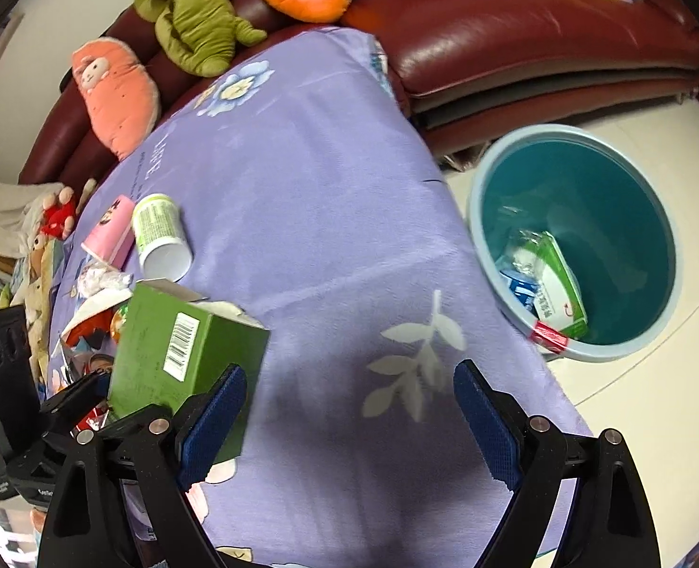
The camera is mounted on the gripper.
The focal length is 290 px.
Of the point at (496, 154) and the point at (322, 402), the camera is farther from the point at (496, 154).
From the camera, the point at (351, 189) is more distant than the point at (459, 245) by 4 centimetres.
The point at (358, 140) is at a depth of 21 centimetres.
